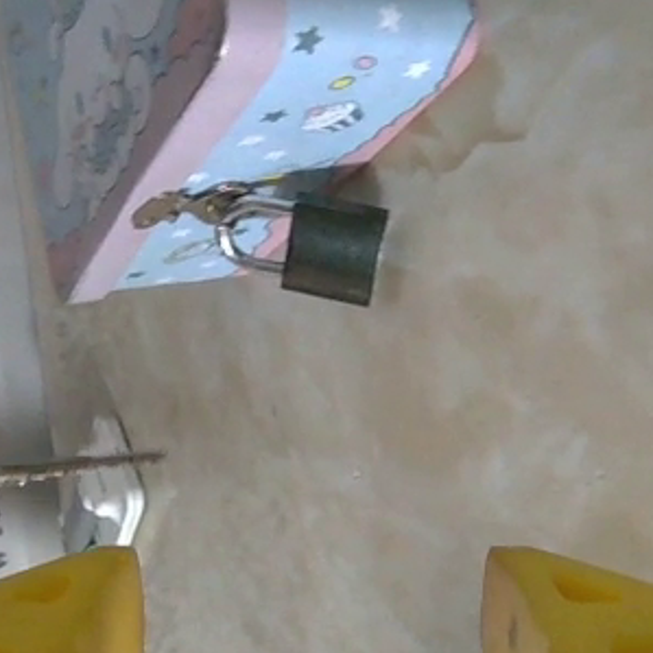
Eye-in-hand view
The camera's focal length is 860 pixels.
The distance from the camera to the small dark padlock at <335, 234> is 25 centimetres.
